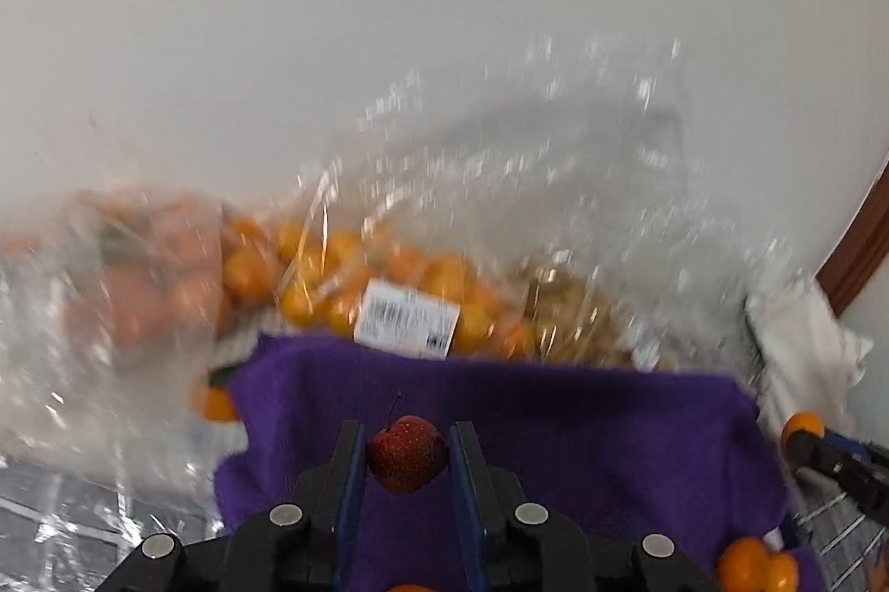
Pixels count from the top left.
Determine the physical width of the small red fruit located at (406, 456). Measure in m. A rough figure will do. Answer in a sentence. A grasp on the small red fruit located at (406, 456) requires a jaw opening of about 0.02 m.
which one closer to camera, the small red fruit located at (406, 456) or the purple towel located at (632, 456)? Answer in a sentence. Comparing the small red fruit located at (406, 456) and the purple towel located at (632, 456), the smaller distance from the camera belongs to the small red fruit.
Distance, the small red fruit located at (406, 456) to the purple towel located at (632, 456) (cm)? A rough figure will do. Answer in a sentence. Measured point to point, the small red fruit located at (406, 456) and the purple towel located at (632, 456) are 20 cm apart.
